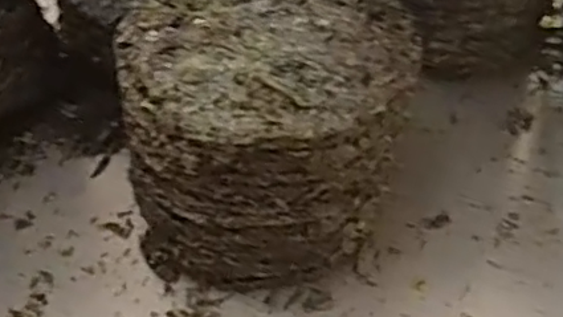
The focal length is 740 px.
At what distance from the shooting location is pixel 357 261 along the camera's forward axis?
0.563 metres

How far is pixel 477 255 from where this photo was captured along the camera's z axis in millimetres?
568

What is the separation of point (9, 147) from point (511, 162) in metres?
0.437

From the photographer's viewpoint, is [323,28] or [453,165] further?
[453,165]

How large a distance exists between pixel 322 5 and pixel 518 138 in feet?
0.763

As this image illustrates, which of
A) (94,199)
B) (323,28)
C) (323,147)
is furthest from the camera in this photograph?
(94,199)

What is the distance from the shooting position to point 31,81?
660mm

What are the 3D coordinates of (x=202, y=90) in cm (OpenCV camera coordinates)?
(-4.9, -4.2, 45.8)

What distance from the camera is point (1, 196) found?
2.043ft

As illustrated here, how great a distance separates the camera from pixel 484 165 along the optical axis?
62.7 centimetres

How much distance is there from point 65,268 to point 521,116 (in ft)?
1.337

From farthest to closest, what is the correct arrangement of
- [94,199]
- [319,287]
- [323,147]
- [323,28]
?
1. [94,199]
2. [319,287]
3. [323,28]
4. [323,147]

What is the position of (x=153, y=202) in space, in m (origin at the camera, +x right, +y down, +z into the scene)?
(-0.090, 0.030, 0.515)

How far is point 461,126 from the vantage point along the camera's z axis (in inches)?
25.99

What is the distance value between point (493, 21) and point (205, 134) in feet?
1.058

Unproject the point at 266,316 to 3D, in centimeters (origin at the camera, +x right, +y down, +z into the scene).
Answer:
(-1.1, 11.4, 53.7)

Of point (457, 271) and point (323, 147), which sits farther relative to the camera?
point (457, 271)

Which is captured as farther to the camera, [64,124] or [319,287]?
[64,124]

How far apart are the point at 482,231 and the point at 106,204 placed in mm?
303

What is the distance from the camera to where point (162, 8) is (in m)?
0.518

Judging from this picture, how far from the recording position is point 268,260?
1.705ft

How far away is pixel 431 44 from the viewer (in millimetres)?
662

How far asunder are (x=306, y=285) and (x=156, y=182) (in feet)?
0.453
